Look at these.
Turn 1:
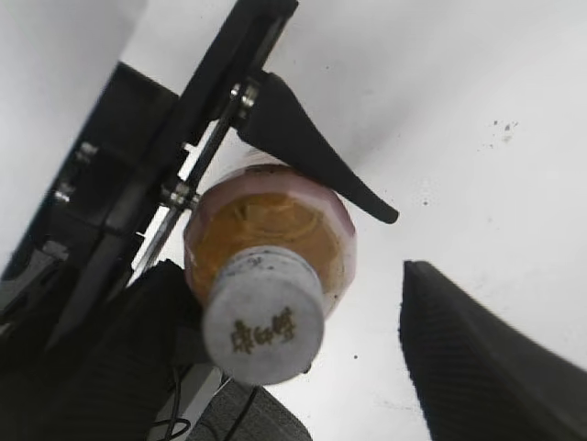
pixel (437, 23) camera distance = 302 mm.
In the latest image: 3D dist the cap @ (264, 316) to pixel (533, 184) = 285 mm.
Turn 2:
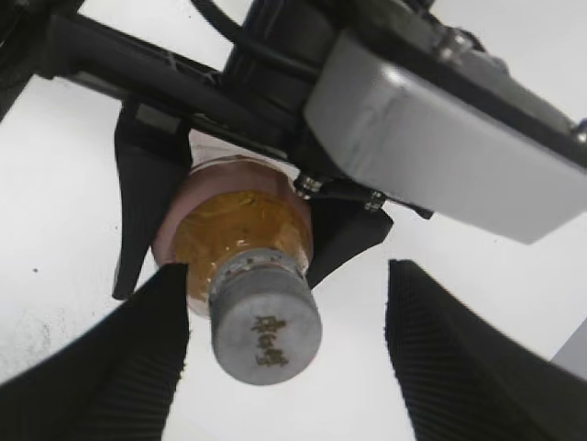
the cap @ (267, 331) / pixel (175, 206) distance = 59 mm.
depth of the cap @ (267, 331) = 117 mm.
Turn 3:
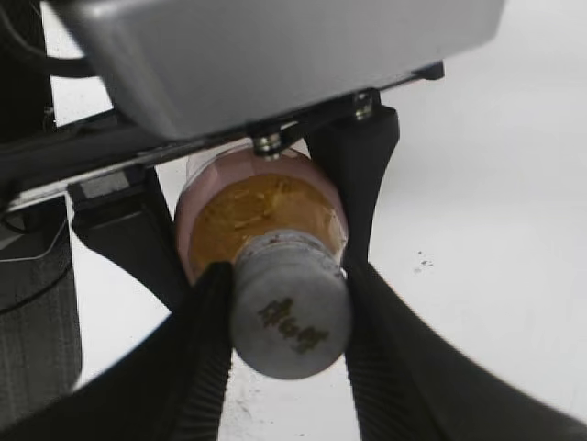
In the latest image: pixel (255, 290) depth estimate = 100 mm.
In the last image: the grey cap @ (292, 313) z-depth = 101 mm.
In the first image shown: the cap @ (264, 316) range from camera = 101 mm.
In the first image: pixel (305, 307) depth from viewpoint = 101 mm.
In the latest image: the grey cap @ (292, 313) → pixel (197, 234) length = 51 mm.
